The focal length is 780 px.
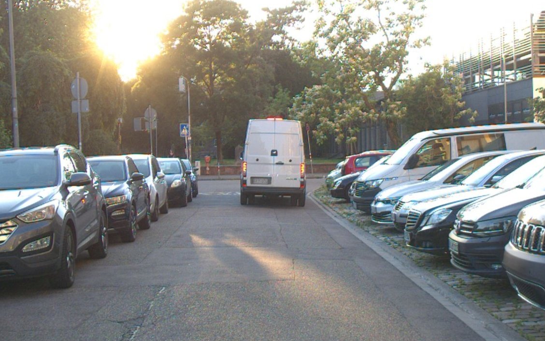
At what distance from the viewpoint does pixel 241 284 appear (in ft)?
30.1

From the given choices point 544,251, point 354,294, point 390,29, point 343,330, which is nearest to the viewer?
point 544,251

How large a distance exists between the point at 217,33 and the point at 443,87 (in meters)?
21.0

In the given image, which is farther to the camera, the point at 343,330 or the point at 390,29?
the point at 390,29

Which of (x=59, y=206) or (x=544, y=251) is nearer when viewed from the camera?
(x=544, y=251)

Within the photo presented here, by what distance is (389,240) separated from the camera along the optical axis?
1423 centimetres

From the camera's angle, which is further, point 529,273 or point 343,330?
point 343,330

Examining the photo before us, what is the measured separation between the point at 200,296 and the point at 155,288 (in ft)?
3.19

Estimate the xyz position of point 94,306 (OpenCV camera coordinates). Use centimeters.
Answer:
(-183, 133, 807)

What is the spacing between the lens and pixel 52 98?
1199 inches

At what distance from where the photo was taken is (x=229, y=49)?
67.6 m

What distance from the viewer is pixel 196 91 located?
68.8m

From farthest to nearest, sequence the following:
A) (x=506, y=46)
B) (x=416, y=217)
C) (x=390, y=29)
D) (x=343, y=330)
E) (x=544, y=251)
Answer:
(x=506, y=46)
(x=390, y=29)
(x=416, y=217)
(x=343, y=330)
(x=544, y=251)

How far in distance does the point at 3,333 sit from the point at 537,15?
49.8m

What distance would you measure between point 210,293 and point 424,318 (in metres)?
2.41

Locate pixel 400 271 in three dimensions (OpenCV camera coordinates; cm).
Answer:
(174, 130, 1067)

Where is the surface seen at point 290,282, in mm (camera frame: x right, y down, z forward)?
(211, 1276, 9374)

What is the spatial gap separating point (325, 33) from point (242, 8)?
863 inches

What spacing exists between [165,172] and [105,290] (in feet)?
42.3

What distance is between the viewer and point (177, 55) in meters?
67.2

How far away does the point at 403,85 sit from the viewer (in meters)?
62.2

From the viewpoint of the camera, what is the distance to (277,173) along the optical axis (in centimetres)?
2346

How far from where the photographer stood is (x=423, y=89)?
5364cm
